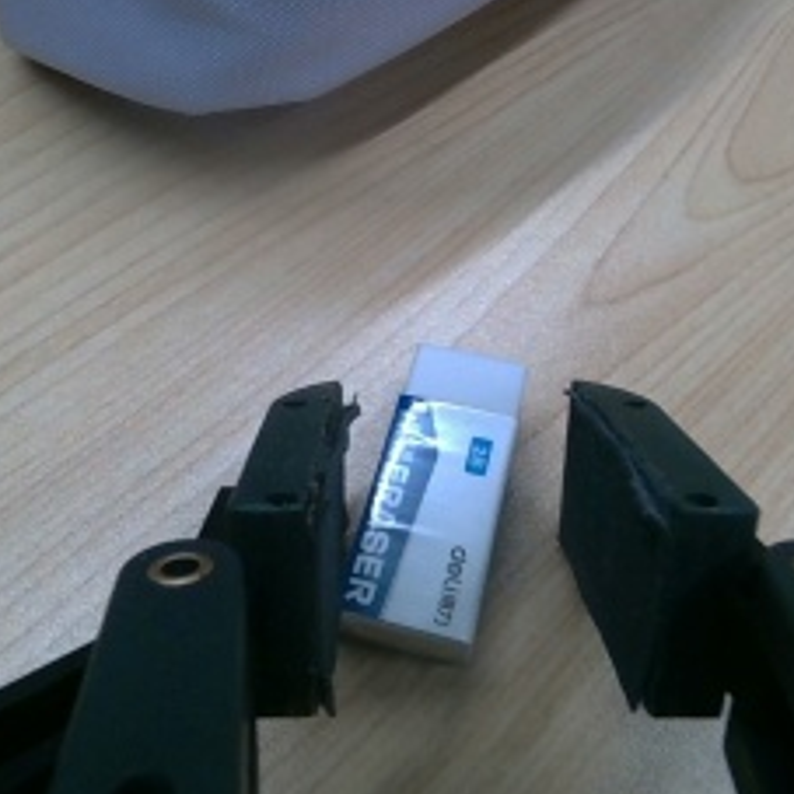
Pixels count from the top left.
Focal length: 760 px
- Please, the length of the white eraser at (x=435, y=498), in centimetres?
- 4.5 centimetres.
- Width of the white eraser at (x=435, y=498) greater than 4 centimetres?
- No.
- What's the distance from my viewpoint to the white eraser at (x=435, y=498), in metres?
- 0.105 metres.
